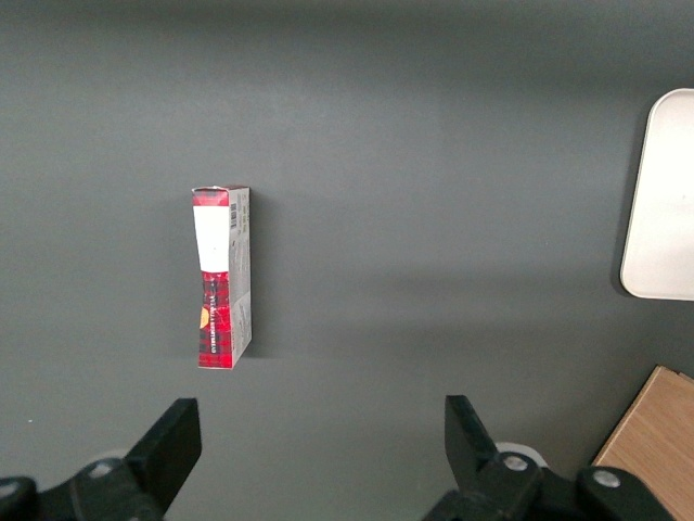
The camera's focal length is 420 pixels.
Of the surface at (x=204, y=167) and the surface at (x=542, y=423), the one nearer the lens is the surface at (x=204, y=167).
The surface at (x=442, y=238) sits 54.0 cm from the camera.
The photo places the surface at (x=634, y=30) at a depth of 49.3 cm.
